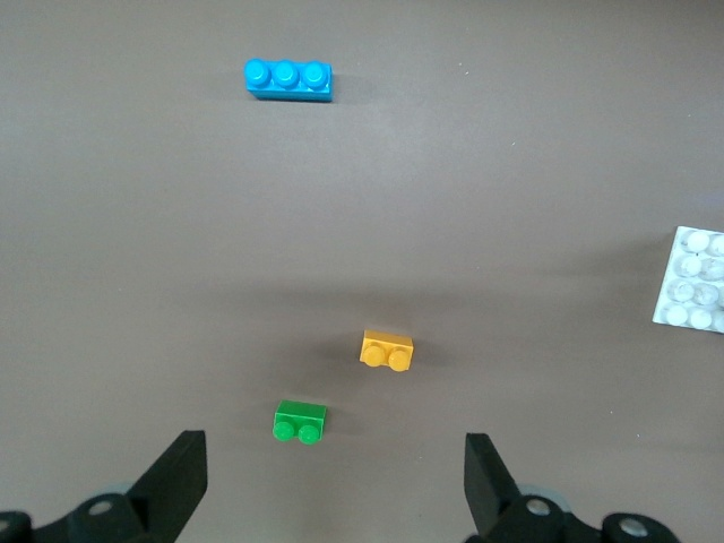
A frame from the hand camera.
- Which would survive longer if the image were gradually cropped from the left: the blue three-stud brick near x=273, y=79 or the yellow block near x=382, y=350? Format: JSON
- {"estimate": "the yellow block"}
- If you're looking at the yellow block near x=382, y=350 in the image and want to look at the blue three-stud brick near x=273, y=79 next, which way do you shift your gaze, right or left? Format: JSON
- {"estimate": "left"}
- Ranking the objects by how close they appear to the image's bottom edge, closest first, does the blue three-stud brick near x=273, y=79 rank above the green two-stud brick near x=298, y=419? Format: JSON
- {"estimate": "no"}
